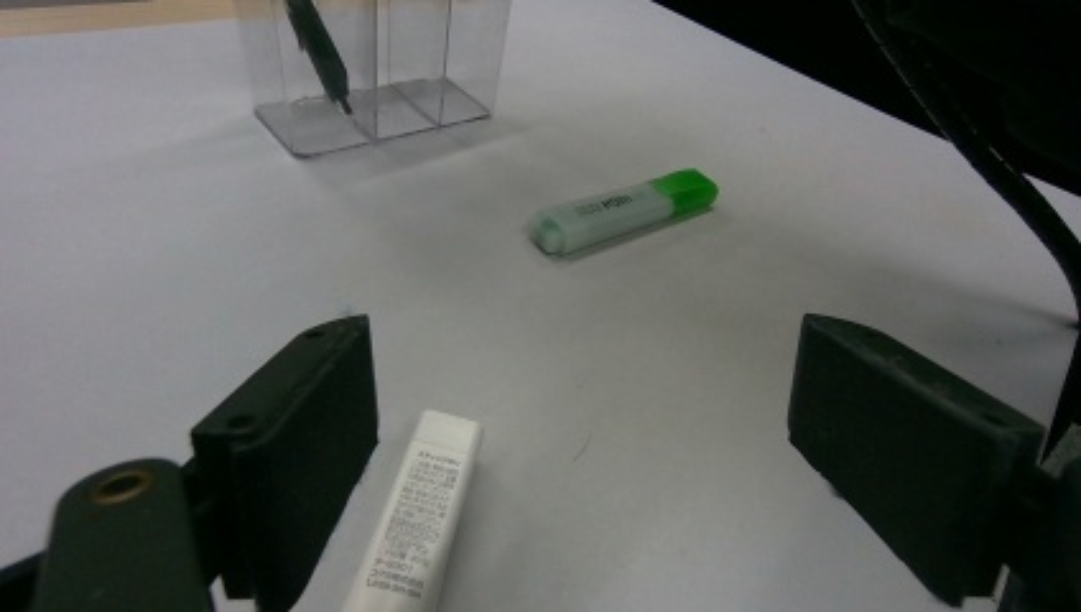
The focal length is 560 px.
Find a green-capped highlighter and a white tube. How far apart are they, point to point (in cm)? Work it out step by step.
Green-capped highlighter: at (623, 212), depth ~ 27.5 cm
White tube: at (419, 511), depth ~ 14.3 cm
Difference in the image plane ~ 12.3 cm
Depth difference = 27.5 - 14.3 = 13.2 cm
Straight-line distance = sqrt(difference in the image plane**2 + depth difference**2) = sqrt(12.3**2 + 13.2**2) = 18.0 cm
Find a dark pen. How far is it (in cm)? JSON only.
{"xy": [317, 52], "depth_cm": 24.5}
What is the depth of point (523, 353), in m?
0.216
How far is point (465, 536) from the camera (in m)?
0.161
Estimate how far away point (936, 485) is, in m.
0.070
